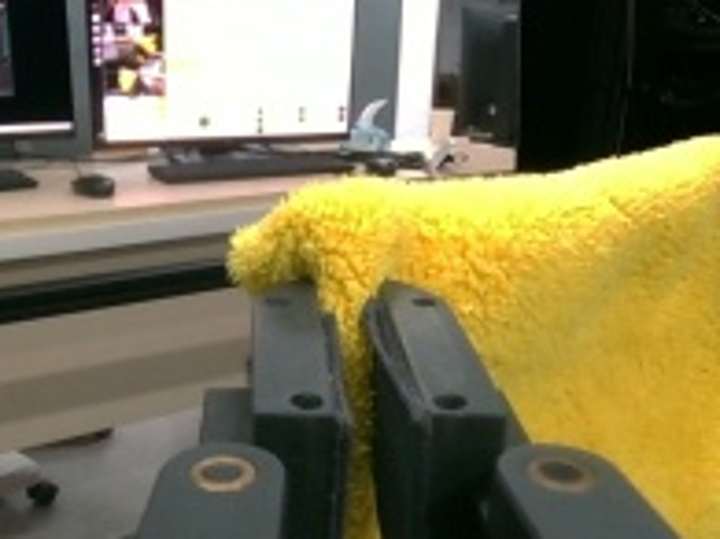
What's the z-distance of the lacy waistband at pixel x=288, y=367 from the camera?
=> not in frame
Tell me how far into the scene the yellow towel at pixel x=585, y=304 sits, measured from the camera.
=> 0.16 metres
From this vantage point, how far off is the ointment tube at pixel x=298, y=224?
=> not found
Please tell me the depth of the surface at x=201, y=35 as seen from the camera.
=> 1.69 metres
